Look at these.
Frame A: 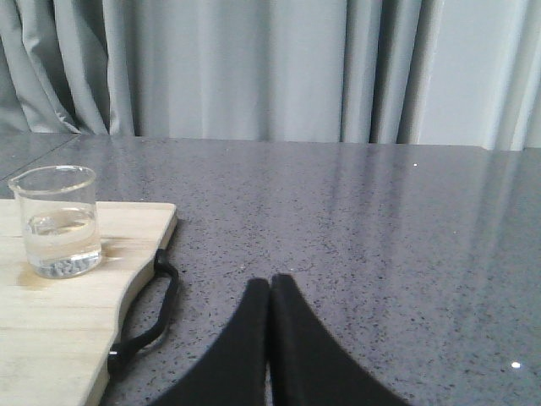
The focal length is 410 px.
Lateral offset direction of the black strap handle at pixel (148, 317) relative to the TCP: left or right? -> left
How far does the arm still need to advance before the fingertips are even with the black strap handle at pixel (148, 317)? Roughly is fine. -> 120 millimeters
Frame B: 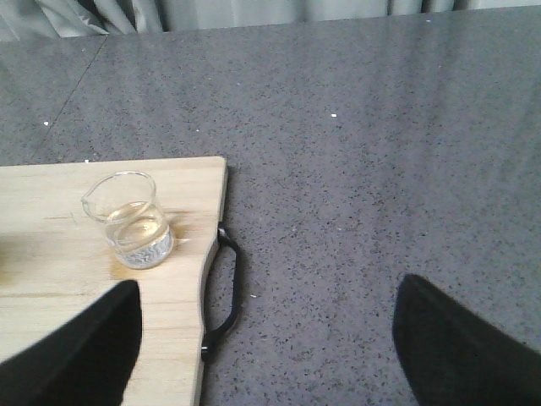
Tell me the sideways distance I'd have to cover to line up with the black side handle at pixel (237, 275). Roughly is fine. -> left: 25 millimeters
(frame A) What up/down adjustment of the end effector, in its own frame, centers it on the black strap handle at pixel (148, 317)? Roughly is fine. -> down: 93 millimeters
